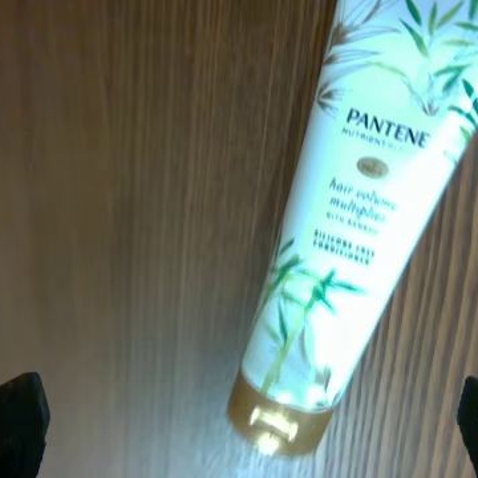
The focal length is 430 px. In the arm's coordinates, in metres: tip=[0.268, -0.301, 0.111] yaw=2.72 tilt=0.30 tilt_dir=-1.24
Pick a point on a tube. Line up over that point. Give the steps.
Tube: at (420, 55)
Going straight down, the gripper lands at: (307, 284)
Offset right in the image ≈ 0.038 m
Offset up in the image ≈ 0.089 m
Image right, in the arm's axes = (cos(yaw), sin(yaw)) = (cos(2.72), sin(2.72)) = (-0.912, 0.409)
Image up, in the arm's axes = (-sin(yaw), cos(yaw)) = (-0.409, -0.912)
Move = offset right × image right + offset up × image up = 0.038 × (-0.912, 0.409) + 0.089 × (-0.409, -0.912) = (-0.071, -0.066) m
New position = tip + move = (0.268, -0.301) + (-0.071, -0.066) = (0.197, -0.367) m
Distance to move = √((-0.071)² + (-0.066)²) = 0.097 m
Already lined up (within 0.02 m)? 0.097 ≥ 0.02, so no
